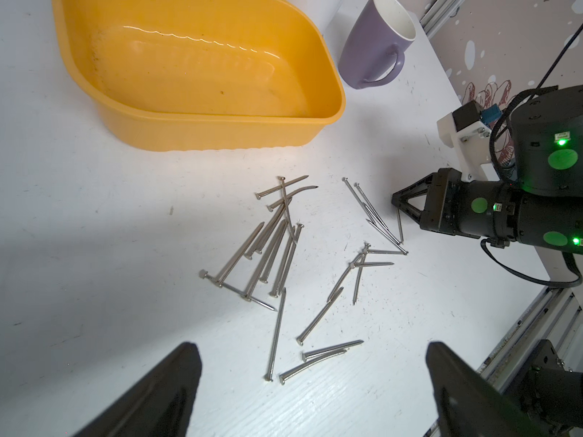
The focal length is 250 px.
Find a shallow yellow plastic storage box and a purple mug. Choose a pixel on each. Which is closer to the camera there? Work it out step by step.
Shallow yellow plastic storage box: at (199, 75), depth: about 27.6 cm
Purple mug: at (383, 32), depth: about 33.1 cm
Comparison: 27.6 < 33.1
Answer: shallow yellow plastic storage box
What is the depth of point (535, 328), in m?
0.442
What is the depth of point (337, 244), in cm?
29.4
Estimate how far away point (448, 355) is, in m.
0.082
